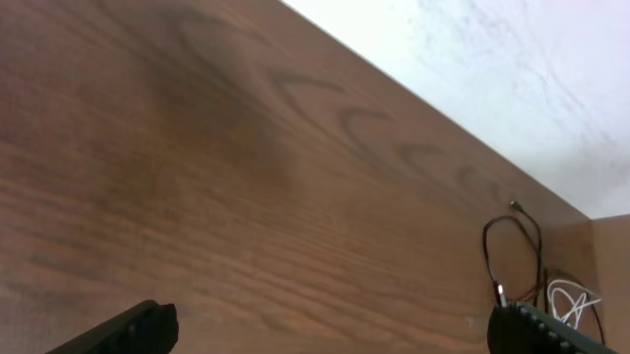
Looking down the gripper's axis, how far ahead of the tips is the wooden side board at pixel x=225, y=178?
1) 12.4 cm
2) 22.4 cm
2
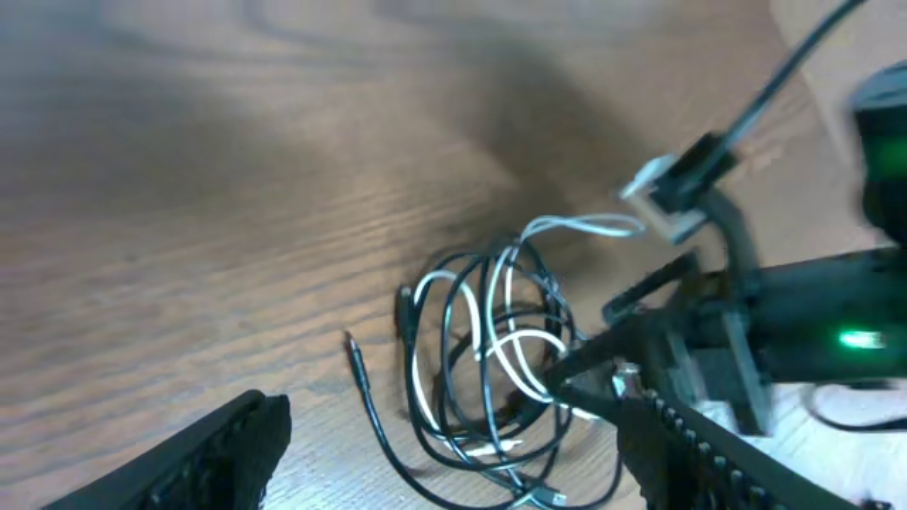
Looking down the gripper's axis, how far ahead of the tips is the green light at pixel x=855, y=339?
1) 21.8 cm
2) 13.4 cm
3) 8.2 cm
3
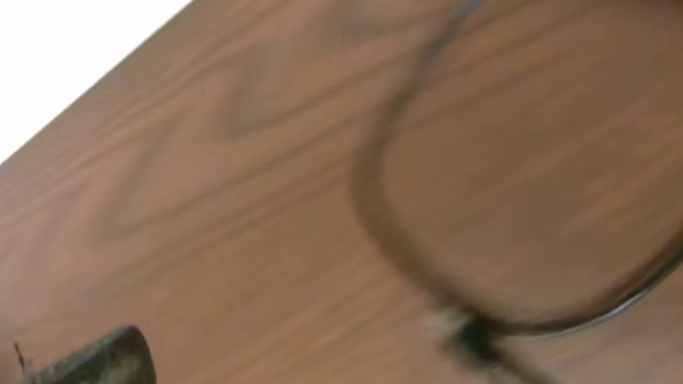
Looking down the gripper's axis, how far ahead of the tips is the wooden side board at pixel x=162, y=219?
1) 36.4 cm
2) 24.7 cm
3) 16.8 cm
2
